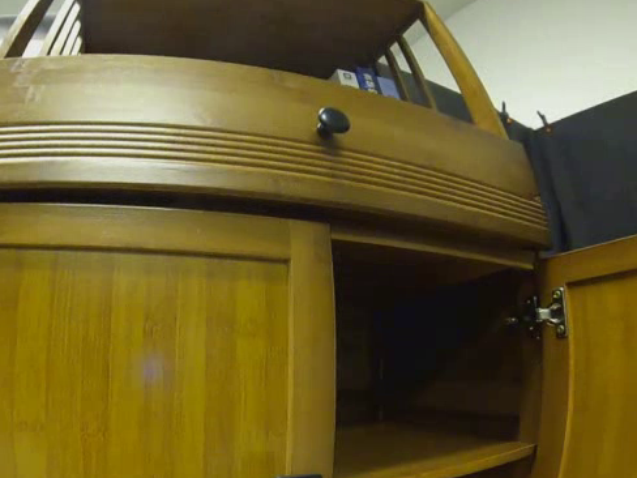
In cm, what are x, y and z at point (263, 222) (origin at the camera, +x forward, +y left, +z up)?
(27.1, 3.6, 1.2)

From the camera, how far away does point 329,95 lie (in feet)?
1.16

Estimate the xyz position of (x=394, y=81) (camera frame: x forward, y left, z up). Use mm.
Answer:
(753, -164, 347)

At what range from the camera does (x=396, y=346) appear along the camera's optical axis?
2.084ft

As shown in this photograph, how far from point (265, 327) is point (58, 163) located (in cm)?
17.7

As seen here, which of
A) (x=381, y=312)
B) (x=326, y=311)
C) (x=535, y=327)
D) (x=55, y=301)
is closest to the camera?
(x=55, y=301)

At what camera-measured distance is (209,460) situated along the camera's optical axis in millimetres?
201

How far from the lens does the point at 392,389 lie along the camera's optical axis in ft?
2.03

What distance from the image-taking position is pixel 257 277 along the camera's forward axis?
25.5 cm

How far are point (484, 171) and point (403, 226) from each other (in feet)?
0.46

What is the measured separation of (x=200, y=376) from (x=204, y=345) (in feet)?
0.07

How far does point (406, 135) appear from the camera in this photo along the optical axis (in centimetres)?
36.9

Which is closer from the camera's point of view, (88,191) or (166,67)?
(88,191)

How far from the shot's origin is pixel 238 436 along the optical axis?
8.42 inches

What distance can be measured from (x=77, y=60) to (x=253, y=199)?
0.655 ft

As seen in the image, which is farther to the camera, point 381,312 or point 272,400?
point 381,312

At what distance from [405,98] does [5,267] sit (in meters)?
0.71

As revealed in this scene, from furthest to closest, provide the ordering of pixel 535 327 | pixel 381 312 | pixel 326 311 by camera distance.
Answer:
pixel 381 312, pixel 535 327, pixel 326 311

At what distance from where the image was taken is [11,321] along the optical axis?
17.9 cm

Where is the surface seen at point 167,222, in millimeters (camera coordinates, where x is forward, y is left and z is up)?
(242, 90, 13)

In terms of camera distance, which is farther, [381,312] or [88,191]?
[381,312]

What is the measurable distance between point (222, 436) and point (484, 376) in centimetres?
36.6

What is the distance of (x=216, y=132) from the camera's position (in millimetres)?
283
